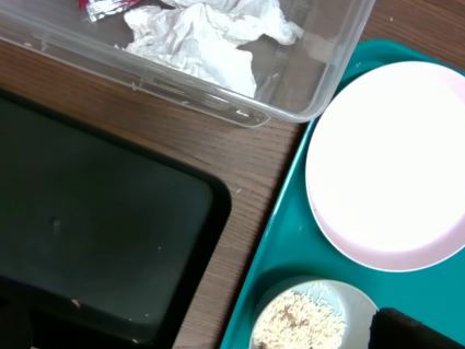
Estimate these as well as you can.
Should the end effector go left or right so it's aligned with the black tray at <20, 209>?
Left
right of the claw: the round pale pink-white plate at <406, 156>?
Yes
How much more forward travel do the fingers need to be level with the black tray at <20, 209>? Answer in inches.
8 inches
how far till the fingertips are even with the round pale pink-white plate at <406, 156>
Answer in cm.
24 centimeters
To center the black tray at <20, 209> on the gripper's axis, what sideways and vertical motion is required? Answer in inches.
Left 6 inches, down 3 inches
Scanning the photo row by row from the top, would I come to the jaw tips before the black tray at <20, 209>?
No
